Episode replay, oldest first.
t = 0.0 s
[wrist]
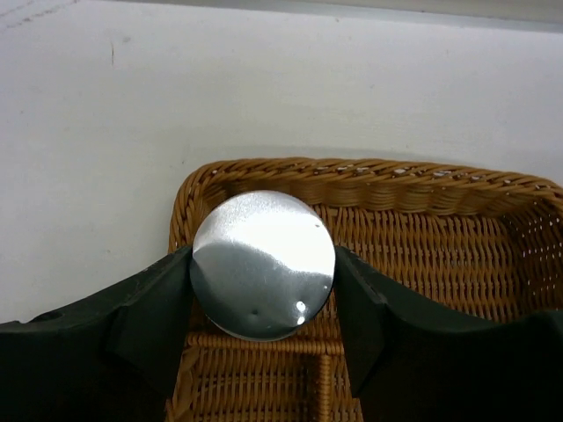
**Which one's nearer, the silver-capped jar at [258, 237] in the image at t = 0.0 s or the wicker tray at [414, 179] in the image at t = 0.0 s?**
The nearer one is the silver-capped jar.

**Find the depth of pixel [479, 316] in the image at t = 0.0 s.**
Looks like 27.3 cm.

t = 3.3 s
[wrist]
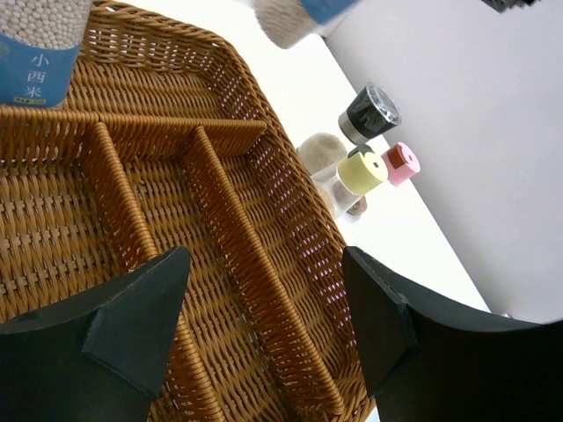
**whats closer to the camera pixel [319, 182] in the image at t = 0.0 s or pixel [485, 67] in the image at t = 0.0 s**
Pretty sure it's pixel [319, 182] in the image at t = 0.0 s.

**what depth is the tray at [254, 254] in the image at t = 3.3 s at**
About 27.2 cm.

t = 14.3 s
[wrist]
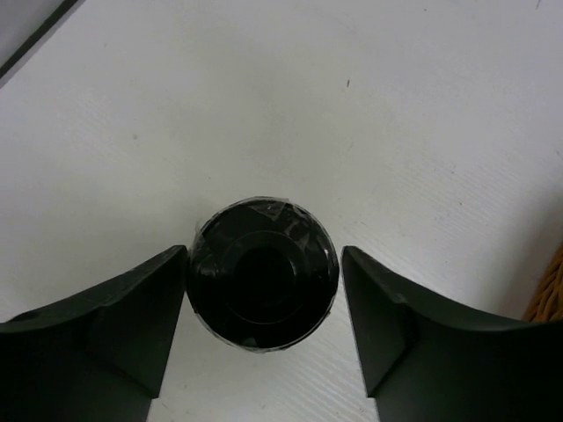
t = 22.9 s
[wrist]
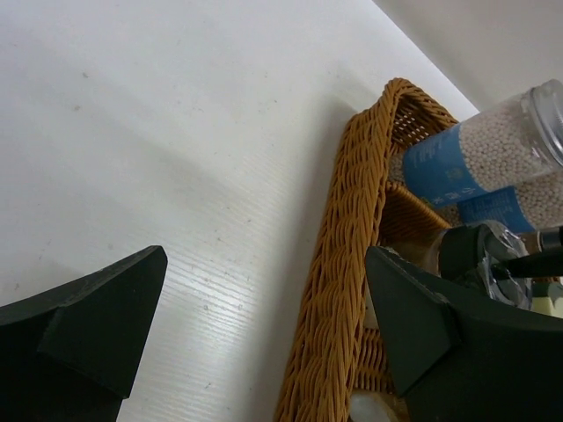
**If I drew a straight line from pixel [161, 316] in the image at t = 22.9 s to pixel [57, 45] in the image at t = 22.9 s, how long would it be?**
It comes to 17.7 cm.

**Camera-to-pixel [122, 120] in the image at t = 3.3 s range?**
About 24.6 cm from the camera.

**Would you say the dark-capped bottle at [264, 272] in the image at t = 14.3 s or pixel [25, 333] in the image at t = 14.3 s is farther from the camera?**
The dark-capped bottle at [264, 272] in the image at t = 14.3 s, I'd say.

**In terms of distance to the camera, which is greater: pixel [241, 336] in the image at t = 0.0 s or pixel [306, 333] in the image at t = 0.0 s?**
Probably pixel [306, 333] in the image at t = 0.0 s.

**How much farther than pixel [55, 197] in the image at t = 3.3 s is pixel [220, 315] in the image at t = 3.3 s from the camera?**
Close to 3.8 cm.

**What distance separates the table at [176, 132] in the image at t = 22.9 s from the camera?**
23.7 cm or so.

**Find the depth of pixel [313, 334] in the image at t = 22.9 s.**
Approximately 22.8 cm.

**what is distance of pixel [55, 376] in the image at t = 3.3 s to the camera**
That's 6.2 cm.

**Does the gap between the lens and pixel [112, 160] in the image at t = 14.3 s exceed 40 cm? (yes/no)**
no

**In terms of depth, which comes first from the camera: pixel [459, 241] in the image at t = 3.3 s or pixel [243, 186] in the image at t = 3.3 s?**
The closer one is pixel [243, 186] in the image at t = 3.3 s.

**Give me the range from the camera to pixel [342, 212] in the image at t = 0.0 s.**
Depth: 29.1 cm.

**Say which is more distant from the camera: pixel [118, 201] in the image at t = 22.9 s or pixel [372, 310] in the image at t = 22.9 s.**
Pixel [372, 310] in the image at t = 22.9 s, it's more distant.

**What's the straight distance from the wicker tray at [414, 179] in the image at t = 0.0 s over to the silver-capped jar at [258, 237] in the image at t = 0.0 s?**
About 16.4 cm.

